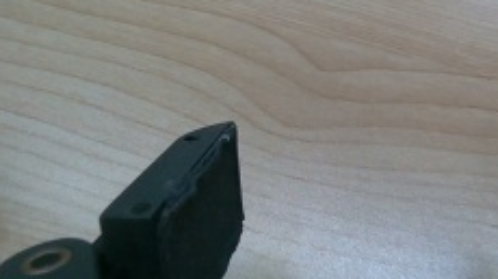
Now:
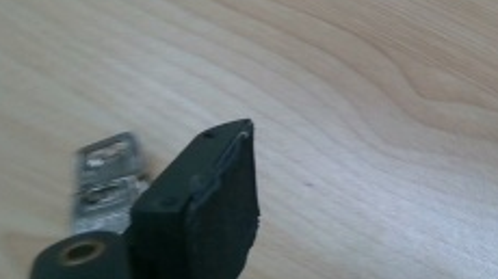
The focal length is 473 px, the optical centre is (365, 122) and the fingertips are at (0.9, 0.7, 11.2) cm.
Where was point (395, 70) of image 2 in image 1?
[287, 48]
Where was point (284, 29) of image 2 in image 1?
[152, 25]
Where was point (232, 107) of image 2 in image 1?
[91, 118]
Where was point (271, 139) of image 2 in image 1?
[141, 145]
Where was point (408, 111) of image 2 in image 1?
[308, 87]
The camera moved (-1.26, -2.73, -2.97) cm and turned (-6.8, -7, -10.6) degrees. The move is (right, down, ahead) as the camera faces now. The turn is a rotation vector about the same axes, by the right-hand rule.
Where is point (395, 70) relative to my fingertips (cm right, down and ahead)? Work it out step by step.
Match in image 1: (287, 48)
Lens distortion: small
Without the rotation = (287, 48) rotated by (6.8, 7, 10.6) degrees = (364, -18)
Parallax in y = -18 - 70 = -88 px
Pixels from centre = -18 - 122 = -140 px
Depth = (focal length × move down - pixels from centre × move ahead) / parallax = (473 × (-2.73) - (-140) × (-2.97)) / (-88) = (-1291.29 - 415.8) / (-88) = -1707.09 / (-88) = 19.4 cm
Right of the camera = (x - centre x) × depth / focal length = (395 - 365) × 19.4 / 473 = 1.2 cm
Down from the camera = (y - centre y) × depth / focal length = (70 - 122) × 19.4 / 473 = -2.1 cm
Offset = (right, down, depth) - fingertips = (1.2, -2.1, 19.4) - (0.9, 0.7, 11.2) = (0.3, -2.8, 8.2) cm
Between the fingers? no
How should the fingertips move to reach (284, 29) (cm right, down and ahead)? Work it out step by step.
Match in image 1: (152, 25)
Lens distortion: small
Without the rotation = (152, 25) rotated by (6.8, 7, 10.6) degrees = (238, -62)
Parallax in y = -62 - 29 = -91 px
Pixels from centre = -62 - 122 = -184 px
Depth = (focal length × move down - pixels from centre × move ahead) / parallax = (473 × (-2.73) - (-184) × (-2.97)) / (-91) = (-1291.29 - 546.48) / (-91) = -1837.77 / (-91) = 20.2 cm
Right of the camera = (x - centre x) × depth / focal length = (284 - 365) × 20.2 / 473 = -3.5 cm
Down from the camera = (y - centre y) × depth / focal length = (29 - 122) × 20.2 / 473 = -4.0 cm
Offset = (right, down, depth) - fingertips = (-3.5, -4.0, 20.2) - (0.9, 0.7, 11.2) = (-4.4, -4.7, 9.0) cm
Between the fingers? no
